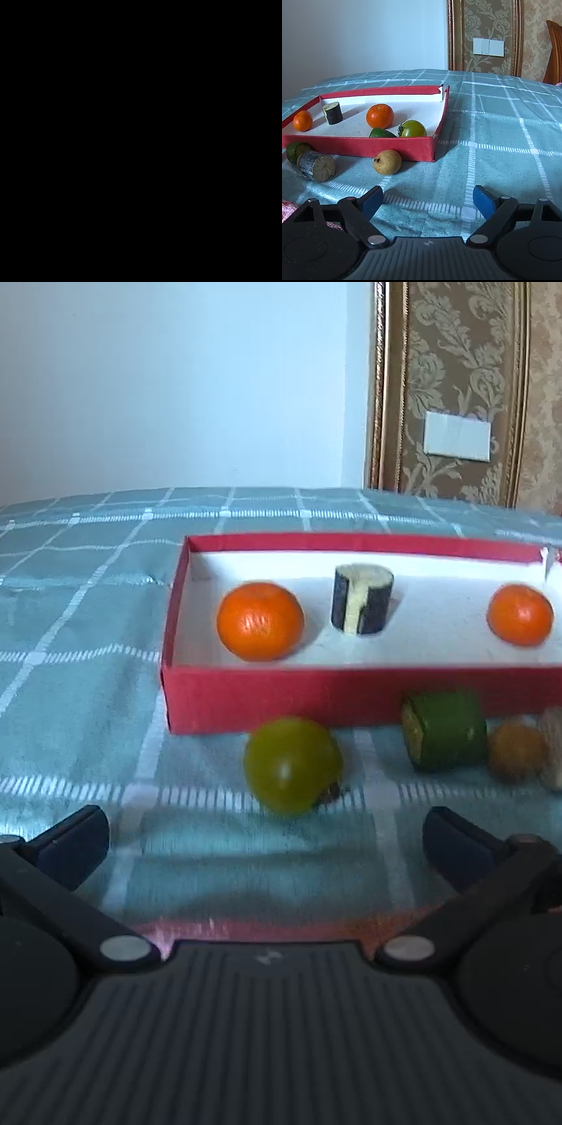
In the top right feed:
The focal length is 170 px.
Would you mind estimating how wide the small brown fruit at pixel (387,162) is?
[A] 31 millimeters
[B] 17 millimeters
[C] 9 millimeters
[A]
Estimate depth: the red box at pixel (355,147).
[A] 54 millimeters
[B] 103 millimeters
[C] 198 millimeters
[C]
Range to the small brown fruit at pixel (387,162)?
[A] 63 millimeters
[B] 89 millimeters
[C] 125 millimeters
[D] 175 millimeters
[D]
